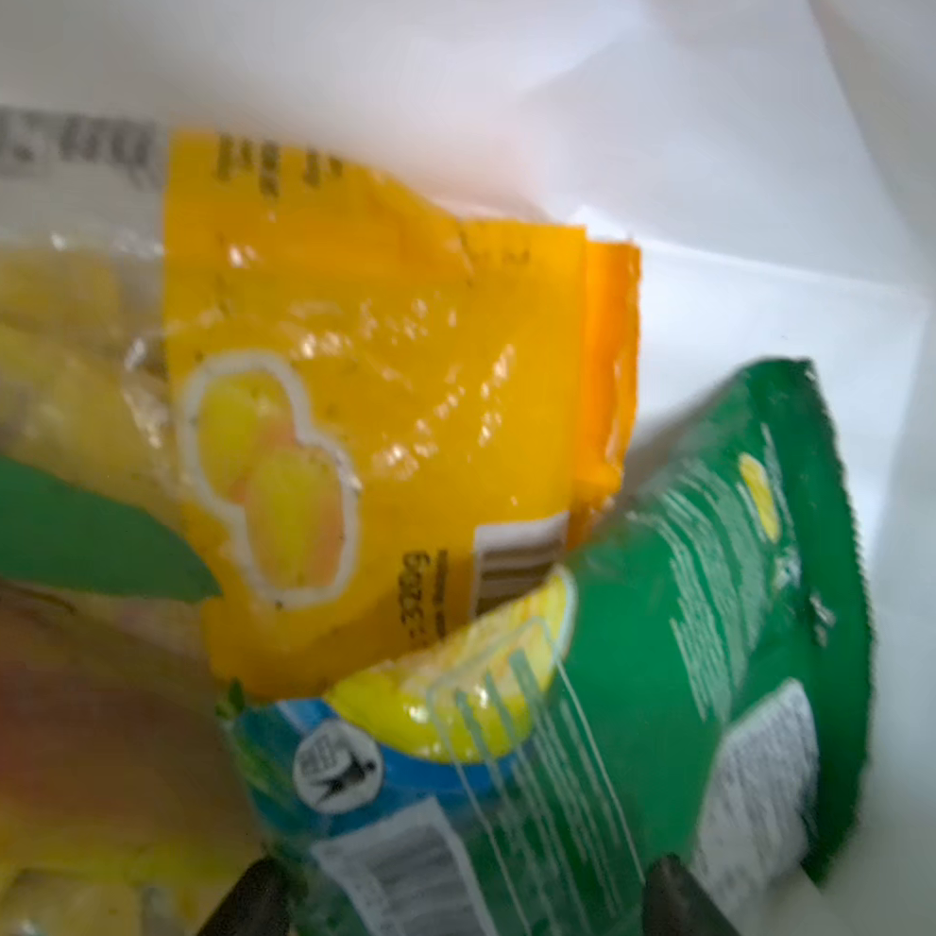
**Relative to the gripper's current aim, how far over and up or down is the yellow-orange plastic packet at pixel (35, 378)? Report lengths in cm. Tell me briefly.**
6.3 cm left and 6.5 cm up, then it's aligned.

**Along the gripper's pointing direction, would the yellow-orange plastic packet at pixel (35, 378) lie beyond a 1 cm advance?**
Yes.

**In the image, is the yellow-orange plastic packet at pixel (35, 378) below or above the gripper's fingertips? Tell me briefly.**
The yellow-orange plastic packet at pixel (35, 378) appears above the gripper's fingertips in the image.

